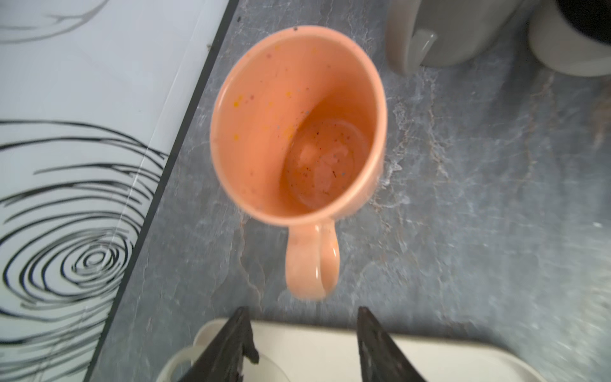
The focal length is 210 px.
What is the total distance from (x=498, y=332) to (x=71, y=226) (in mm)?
398

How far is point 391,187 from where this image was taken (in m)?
0.170

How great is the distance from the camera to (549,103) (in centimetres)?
14.1

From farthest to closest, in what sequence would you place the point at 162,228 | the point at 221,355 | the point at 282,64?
1. the point at 162,228
2. the point at 282,64
3. the point at 221,355

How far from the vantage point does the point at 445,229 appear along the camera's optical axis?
15.5 cm

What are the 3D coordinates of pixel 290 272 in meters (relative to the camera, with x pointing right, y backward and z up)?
(-0.006, -0.103, -0.035)

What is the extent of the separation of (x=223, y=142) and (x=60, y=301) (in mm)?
313

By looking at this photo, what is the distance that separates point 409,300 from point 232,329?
13.5 centimetres

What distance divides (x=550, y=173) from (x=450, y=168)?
55 millimetres

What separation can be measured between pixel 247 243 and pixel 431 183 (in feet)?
0.550

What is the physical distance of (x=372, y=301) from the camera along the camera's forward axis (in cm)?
16.7

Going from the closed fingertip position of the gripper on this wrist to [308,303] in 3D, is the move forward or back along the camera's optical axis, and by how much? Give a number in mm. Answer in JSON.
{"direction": "forward", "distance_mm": 90}

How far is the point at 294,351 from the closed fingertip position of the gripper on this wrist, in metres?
0.116

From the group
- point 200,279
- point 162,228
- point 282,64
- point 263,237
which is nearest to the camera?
point 282,64

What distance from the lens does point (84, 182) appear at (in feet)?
0.752

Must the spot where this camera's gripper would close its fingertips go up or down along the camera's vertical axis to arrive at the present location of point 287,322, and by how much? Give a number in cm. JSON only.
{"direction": "down", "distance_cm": 5.5}

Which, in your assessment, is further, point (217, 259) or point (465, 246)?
point (217, 259)

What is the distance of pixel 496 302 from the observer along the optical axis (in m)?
0.141

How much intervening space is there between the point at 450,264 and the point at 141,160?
13.29 inches

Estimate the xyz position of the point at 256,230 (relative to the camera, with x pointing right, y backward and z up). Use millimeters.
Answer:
(-46, -209, -33)

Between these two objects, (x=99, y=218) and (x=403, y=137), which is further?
(x=99, y=218)

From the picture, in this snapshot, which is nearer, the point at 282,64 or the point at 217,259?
the point at 282,64

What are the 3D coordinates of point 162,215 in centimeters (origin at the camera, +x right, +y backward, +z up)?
(-16.7, -25.3, -2.4)

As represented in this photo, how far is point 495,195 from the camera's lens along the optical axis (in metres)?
0.147

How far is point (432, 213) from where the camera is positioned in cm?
15.8

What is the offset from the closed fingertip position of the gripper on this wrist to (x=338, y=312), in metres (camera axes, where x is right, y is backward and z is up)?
(0.029, -0.081, -0.040)

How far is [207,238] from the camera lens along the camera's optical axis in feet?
0.748
